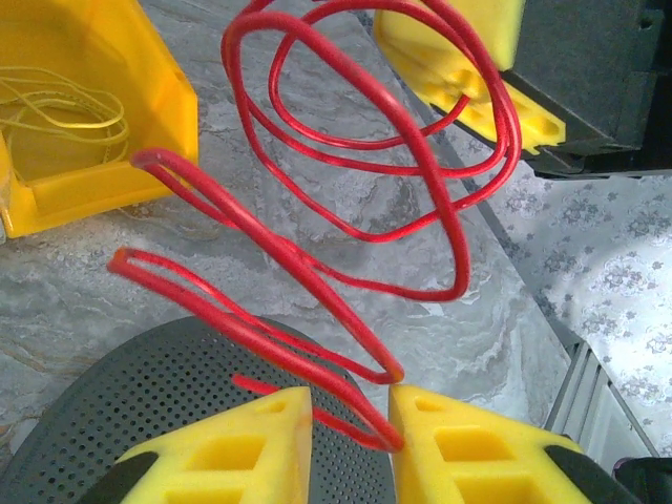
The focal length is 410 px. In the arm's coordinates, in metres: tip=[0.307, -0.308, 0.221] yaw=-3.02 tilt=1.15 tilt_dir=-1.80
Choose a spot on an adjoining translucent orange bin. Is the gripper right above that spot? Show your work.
Adjoining translucent orange bin: at (101, 44)
Where the gripper would land: (128, 473)
Offset right in the image ≈ -0.104 m
Offset up in the image ≈ 0.272 m
Image right, in the arm's axes = (cos(yaw), sin(yaw)) = (cos(-3.02), sin(-3.02)) = (-0.993, -0.121)
Image up, in the arm's axes = (-sin(yaw), cos(yaw)) = (0.121, -0.993)
Move = offset right × image right + offset up × image up = -0.104 × (-0.993, -0.121) + 0.272 × (0.121, -0.993) = (0.136, -0.258) m
Goal = tip + move = (0.307, -0.308) + (0.136, -0.258) = (0.443, -0.566) m
Length of the move = √(0.136² + (-0.258)²) = 0.292 m
Lined up (within 0.02 m)? 0.292 ≥ 0.02, so no
